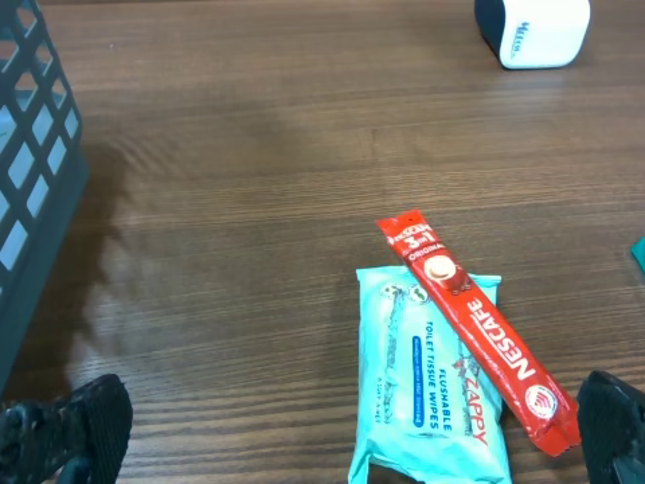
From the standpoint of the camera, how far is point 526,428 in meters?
0.188

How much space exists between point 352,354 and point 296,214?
0.375 ft

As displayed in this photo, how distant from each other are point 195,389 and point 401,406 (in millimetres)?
112

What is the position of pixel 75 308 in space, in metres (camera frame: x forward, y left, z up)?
(0.272, 0.147, -0.040)

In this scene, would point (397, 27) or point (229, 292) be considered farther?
point (397, 27)

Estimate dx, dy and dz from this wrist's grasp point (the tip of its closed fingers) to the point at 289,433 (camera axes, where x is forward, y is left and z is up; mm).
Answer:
(127, 23, -63)

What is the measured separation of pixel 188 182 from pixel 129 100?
13.3cm

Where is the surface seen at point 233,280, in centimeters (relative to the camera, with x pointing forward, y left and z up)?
(28.3, 5.6, -2.4)

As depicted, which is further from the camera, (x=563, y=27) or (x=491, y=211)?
(x=563, y=27)

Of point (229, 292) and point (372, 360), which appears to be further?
point (229, 292)

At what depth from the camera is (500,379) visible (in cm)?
20.0

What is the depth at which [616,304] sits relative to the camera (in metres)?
0.261

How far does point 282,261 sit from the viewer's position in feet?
0.954

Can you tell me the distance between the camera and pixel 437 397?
19.7 cm

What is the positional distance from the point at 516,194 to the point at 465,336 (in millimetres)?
158

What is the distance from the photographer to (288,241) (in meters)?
0.302

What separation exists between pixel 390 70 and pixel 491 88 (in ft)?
0.335

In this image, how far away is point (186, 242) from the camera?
30.3cm

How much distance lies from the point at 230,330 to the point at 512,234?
0.658ft

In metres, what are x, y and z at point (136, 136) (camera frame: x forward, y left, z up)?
(0.377, 0.155, 0.088)

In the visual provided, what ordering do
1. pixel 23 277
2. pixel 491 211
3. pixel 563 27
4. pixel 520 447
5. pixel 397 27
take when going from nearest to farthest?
pixel 520 447 → pixel 23 277 → pixel 491 211 → pixel 563 27 → pixel 397 27

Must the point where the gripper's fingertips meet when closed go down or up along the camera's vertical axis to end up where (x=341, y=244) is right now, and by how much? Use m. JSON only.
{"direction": "up", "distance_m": 0.033}

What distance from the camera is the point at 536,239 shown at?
0.296 metres

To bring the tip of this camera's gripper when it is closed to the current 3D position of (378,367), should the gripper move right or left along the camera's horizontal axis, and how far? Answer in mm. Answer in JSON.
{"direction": "right", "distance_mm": 21}

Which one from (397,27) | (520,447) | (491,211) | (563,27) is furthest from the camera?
(397,27)

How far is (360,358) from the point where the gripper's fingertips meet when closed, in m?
0.132

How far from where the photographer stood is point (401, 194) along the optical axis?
328 mm
